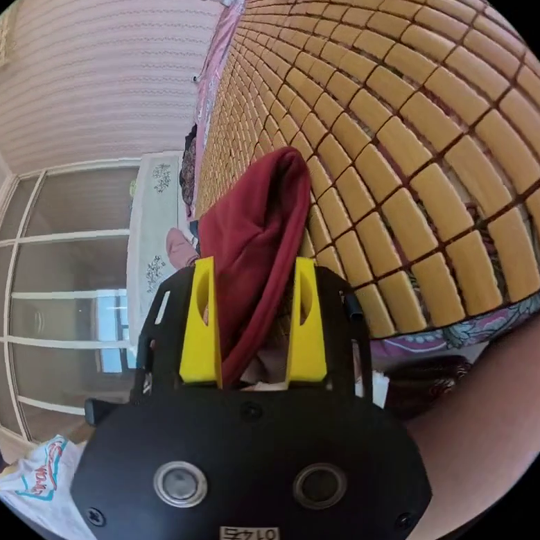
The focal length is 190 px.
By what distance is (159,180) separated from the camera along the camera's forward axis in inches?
57.14

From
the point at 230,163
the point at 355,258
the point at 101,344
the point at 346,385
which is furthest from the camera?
the point at 101,344

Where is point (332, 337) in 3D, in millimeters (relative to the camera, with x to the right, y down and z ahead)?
(25, 27, 74)

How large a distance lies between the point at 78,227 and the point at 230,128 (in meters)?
1.87

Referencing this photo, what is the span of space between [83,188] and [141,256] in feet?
4.04

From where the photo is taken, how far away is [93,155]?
1.25 meters

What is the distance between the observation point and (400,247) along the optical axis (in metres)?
0.09

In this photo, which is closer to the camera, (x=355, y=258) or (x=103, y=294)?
(x=355, y=258)

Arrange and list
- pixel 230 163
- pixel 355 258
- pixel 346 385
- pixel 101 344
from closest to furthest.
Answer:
1. pixel 346 385
2. pixel 355 258
3. pixel 230 163
4. pixel 101 344

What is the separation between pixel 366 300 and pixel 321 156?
0.374 feet

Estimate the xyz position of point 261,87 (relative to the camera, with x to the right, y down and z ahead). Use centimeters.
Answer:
(-0.6, -26.5, 20.6)

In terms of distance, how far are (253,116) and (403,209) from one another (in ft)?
0.92

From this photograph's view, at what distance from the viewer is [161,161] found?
1.52 m

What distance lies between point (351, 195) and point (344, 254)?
0.136ft

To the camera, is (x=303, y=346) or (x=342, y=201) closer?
(x=303, y=346)

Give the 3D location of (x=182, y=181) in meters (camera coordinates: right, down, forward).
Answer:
(-0.661, -0.669, 1.284)

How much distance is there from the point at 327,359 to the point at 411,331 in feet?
0.21

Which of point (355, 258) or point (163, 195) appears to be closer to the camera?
point (355, 258)

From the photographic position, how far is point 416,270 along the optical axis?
3.41 inches

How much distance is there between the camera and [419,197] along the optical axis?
0.259 ft

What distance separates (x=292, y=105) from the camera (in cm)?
15.5

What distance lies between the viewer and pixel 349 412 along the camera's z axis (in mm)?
46

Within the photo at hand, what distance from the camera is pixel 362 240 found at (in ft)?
0.39
